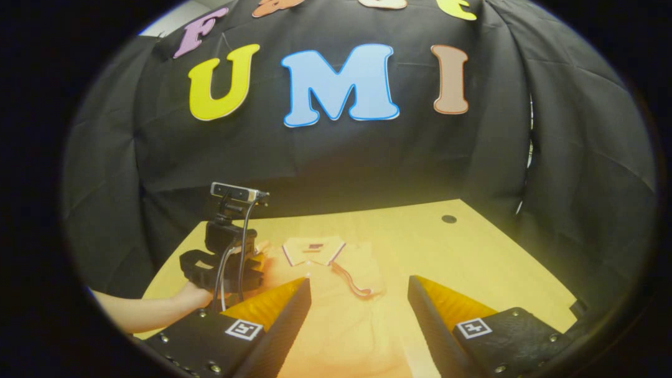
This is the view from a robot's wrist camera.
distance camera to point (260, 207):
666 millimeters
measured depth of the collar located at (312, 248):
482 millimeters
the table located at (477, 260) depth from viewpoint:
361 millimeters
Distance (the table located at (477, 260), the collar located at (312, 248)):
419 millimeters
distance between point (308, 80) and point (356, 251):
552 millimeters
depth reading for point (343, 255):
446 millimeters
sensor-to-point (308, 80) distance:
499 millimeters
